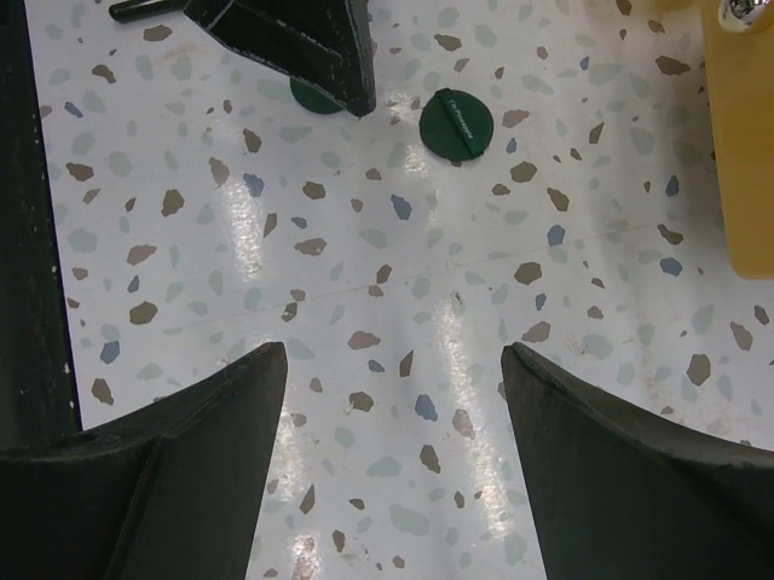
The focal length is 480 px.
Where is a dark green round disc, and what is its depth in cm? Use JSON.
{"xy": [455, 121], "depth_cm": 32.2}
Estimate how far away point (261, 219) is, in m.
0.32
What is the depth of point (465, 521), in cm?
30.0
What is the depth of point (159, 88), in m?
0.34
